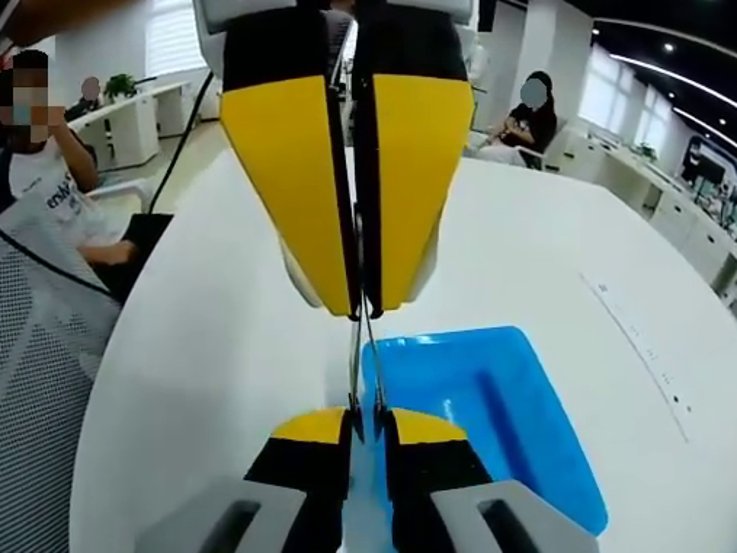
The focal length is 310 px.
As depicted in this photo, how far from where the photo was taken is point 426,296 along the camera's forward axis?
305mm

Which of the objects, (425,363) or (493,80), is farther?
(493,80)

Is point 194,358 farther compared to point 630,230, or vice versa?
point 630,230

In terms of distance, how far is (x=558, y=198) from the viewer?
1.963 ft

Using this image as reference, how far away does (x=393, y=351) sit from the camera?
0.621 feet

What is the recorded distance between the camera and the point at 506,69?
10.805 feet

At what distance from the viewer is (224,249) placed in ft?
1.072

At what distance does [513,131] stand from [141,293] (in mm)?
2339

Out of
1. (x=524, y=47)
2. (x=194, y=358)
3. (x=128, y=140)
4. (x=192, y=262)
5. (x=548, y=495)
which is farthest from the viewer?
(x=524, y=47)

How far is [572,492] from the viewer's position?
0.123m

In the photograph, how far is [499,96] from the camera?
3.555m

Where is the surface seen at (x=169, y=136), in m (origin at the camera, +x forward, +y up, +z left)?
(3.154, 1.852, 2.662)

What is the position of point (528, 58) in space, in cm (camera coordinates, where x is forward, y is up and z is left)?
(297.9, 295.0, -216.5)

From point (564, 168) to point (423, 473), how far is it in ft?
12.577

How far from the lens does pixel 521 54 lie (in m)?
3.039

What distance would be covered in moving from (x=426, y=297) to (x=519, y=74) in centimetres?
452.0

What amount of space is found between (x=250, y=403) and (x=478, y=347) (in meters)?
0.170

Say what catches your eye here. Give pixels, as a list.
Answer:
- tweezers (358, 368)
